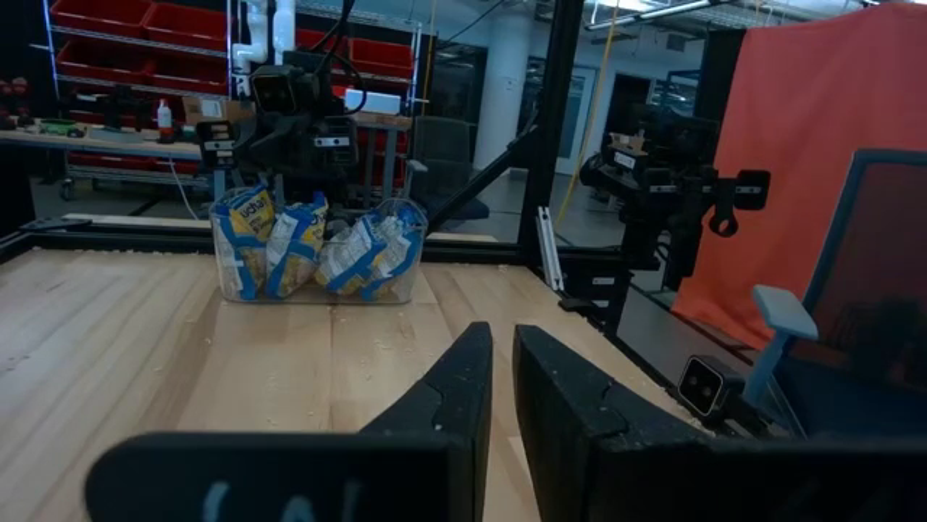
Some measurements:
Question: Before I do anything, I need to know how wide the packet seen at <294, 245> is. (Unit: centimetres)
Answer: Somewhere near 5.8 centimetres.

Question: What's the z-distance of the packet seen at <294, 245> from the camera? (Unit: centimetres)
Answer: Its depth is about 54.0 centimetres.

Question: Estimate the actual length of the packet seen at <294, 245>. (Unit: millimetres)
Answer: Looks like 113 millimetres.

